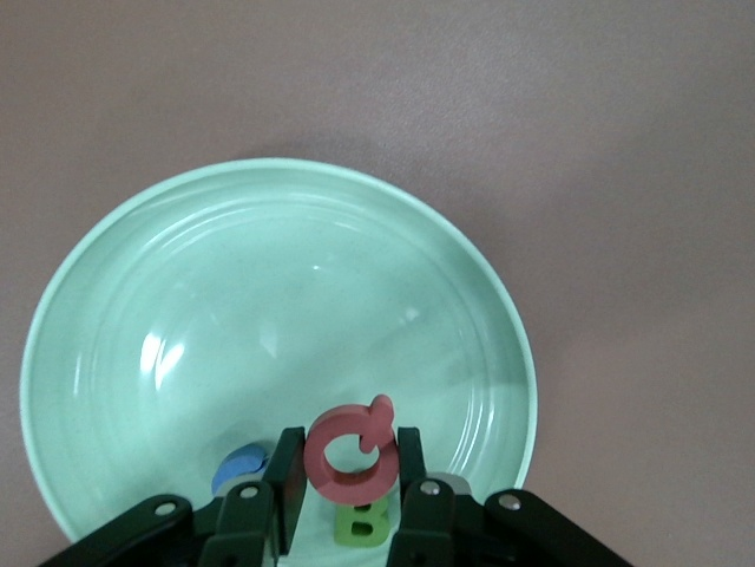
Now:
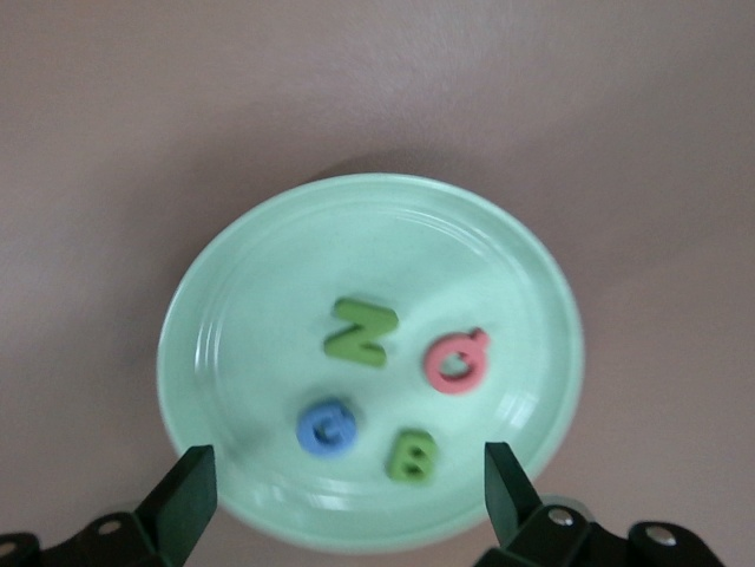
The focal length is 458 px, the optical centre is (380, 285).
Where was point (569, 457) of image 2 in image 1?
[564, 496]
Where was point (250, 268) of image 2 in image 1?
[128, 298]
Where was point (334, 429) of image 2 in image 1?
hidden
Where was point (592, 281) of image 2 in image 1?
[540, 267]
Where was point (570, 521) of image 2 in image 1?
on the gripper
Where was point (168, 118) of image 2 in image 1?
[23, 145]
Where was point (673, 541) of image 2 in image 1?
on the gripper
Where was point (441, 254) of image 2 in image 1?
[345, 255]
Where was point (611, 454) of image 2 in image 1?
[619, 486]
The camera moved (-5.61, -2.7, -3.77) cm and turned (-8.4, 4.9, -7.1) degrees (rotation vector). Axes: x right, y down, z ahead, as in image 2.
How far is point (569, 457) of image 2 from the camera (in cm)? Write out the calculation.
Same point in image 1: (564, 496)
Lens distortion: small
Corrected for the turn = (564, 496) rotated by (8.4, -4.9, 7.1) degrees = (490, 432)
Parallax in x = 490 - 569 = -79 px
Pixels from centre = 490 - 380 = 110 px
Depth = (focal length * move right - pixels from centre * move ahead) / parallax = (458 * (-5.61) - 110 * (-3.77)) / (-79) = (-2569.38 - (-414.7)) / (-79) = -2154.68 / (-79) = 27.3 cm
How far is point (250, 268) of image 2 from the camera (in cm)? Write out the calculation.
Same point in image 1: (128, 298)
Lens distortion: small
Corrected for the turn = (128, 298) rotated by (8.4, -4.9, 7.1) degrees = (76, 194)
Parallax in x = 76 - 250 = -174 px
Pixels from centre = 76 - 380 = -304 px
Depth = (focal length * move right - pixels from centre * move ahead) / parallax = (458 * (-5.61) - (-304) * (-3.77)) / (-174) = (-2569.38 - 1146.08) / (-174) = -3715.46 / (-174) = 21.4 cm
